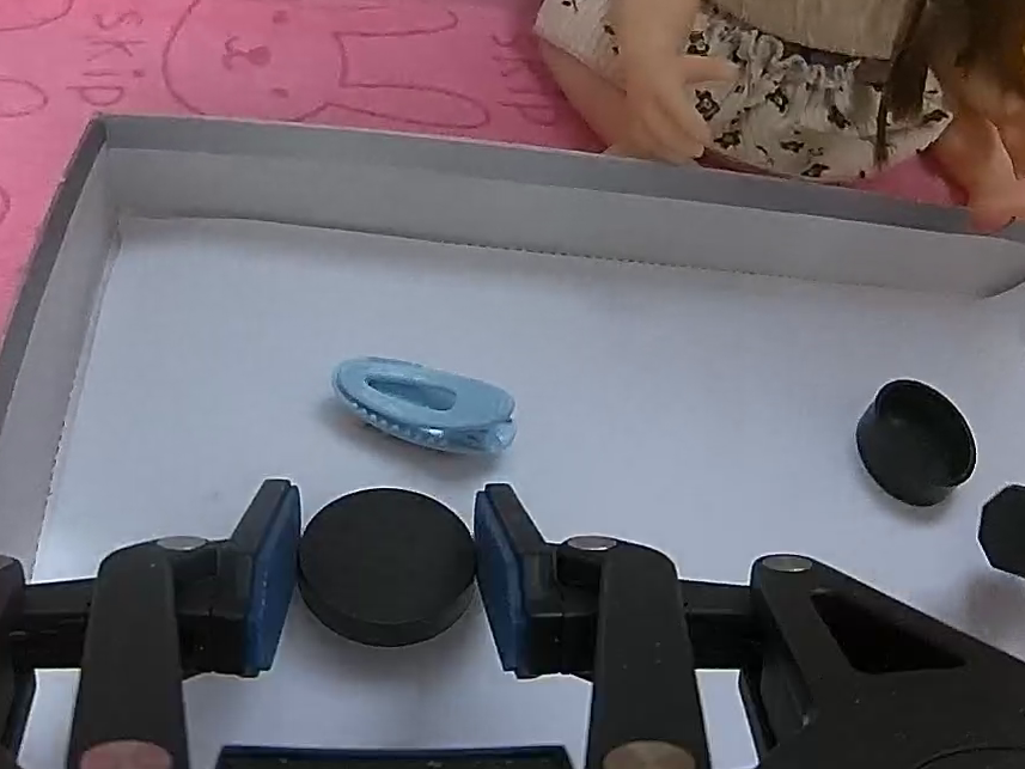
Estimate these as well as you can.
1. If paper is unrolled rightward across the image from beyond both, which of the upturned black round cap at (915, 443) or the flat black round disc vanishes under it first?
The flat black round disc
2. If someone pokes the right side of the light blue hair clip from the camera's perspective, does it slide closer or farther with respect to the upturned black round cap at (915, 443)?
Farther
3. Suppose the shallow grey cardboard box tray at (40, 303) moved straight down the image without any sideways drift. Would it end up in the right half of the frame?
No
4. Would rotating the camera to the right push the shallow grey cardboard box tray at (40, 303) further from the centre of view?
Yes
